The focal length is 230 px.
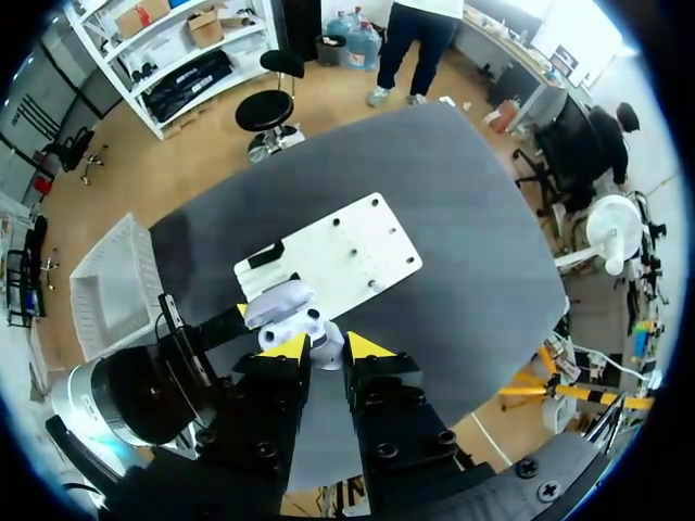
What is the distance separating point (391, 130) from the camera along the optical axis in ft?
1.503

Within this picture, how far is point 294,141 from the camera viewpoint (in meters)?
1.311

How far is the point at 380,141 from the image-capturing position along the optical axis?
450mm

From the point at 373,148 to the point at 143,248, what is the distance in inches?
20.73

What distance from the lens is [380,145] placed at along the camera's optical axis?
17.62 inches

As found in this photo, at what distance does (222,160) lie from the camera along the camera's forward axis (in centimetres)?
131.5

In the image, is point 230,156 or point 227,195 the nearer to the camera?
point 227,195

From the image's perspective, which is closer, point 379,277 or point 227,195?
point 379,277

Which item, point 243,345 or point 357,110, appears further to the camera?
point 357,110

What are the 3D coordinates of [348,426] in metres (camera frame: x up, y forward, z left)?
(-0.312, 0.327, -0.024)

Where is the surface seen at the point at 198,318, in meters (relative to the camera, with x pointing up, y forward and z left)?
(-0.125, 0.368, 0.258)

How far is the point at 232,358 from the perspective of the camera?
1.165ft

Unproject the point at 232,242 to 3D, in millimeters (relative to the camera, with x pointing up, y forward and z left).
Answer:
(19, 401, 190)

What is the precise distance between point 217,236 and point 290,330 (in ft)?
1.109

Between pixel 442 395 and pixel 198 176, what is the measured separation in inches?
65.57

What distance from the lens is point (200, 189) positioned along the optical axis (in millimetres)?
1268

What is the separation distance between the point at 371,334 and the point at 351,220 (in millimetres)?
200

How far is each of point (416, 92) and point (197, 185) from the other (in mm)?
1677

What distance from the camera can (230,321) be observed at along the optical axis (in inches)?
5.84

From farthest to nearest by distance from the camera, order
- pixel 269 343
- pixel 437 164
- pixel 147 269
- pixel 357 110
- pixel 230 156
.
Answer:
pixel 357 110 > pixel 230 156 > pixel 437 164 > pixel 147 269 > pixel 269 343

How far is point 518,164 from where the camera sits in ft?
4.505

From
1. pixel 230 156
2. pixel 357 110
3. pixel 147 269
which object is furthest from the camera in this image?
pixel 357 110

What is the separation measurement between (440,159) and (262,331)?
490 millimetres
